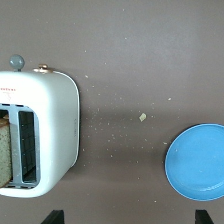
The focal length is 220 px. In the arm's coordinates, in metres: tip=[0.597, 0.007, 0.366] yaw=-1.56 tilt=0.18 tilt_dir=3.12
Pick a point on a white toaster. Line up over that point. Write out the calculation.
White toaster: at (46, 128)
Spot straight below the gripper: (140, 115)
Error right in the image ≈ -0.153 m
Error up in the image ≈ 0.014 m (measured in the arm's xy plane; from this camera angle, the point appears below the landing spot)
Image right, in the arm's axes = (cos(yaw), sin(yaw)) = (cos(-1.56), sin(-1.56)) = (0.011, -1.000)
Image up, in the arm's axes = (-sin(yaw), cos(yaw)) = (1.000, 0.011)
Move = error right × image right + error up × image up = -0.153 × (0.011, -1.000) + 0.014 × (1.000, 0.011) = (0.012, 0.153) m
Target = tip + move = (0.597, 0.007) + (0.012, 0.153) = (0.609, 0.160) m
Length of the move = √(0.012² + 0.153²) = 0.153 m
Lined up to begin with (within 0.02 m)? 0.153 ≥ 0.02, so no
